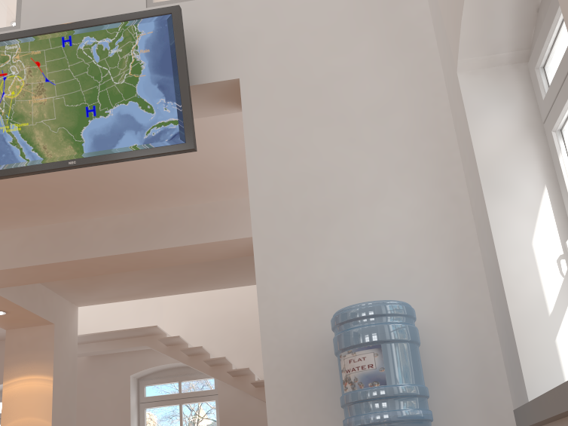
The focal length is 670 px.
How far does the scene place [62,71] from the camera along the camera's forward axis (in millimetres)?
3760

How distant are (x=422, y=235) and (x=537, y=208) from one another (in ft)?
1.89

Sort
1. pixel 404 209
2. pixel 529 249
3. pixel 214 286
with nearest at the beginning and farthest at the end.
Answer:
pixel 529 249
pixel 404 209
pixel 214 286

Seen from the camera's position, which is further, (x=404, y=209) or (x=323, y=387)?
(x=404, y=209)

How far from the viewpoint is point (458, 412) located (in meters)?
3.00

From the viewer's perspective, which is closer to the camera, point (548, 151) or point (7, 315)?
point (548, 151)

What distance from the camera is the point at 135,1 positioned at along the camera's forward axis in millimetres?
4145

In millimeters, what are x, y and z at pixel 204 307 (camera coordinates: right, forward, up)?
(-1200, 10032, -1424)

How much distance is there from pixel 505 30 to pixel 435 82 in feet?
1.89

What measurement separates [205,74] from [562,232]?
6.93 feet

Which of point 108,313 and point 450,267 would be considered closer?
point 450,267

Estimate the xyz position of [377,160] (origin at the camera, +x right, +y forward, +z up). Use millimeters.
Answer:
(490, 3538, 276)

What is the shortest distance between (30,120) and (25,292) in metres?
4.36

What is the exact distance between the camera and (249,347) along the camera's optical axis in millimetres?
9720

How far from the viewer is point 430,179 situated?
3.46 metres

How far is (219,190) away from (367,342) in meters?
3.54

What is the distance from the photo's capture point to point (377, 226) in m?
3.39

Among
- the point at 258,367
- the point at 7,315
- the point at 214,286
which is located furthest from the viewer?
the point at 258,367

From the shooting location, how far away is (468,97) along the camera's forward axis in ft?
10.7

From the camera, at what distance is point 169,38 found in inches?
147

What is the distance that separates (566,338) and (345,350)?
92cm

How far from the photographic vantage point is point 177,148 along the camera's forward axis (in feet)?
11.9

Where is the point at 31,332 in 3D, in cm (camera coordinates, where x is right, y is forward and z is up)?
(-312, 817, -148)
